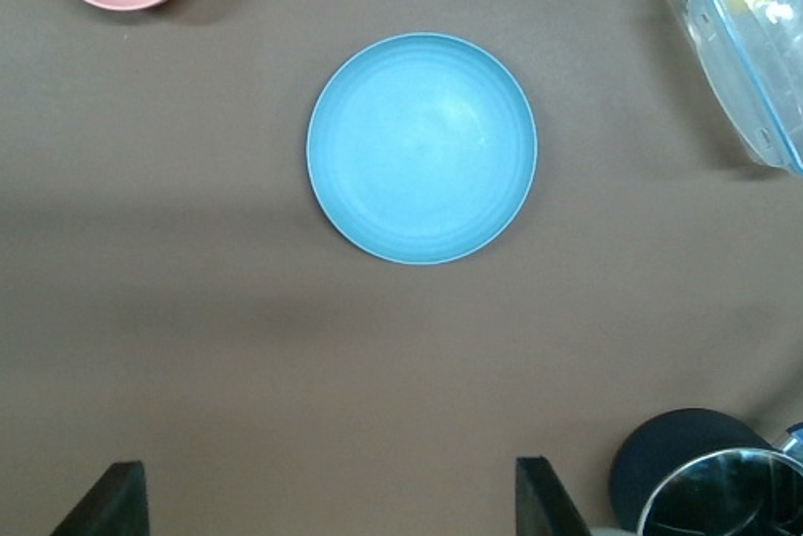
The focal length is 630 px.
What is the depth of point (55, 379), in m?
0.61
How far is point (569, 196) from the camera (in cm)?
57.0
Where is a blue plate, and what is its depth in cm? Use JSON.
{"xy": [423, 130], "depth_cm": 55.5}
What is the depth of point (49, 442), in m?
0.62
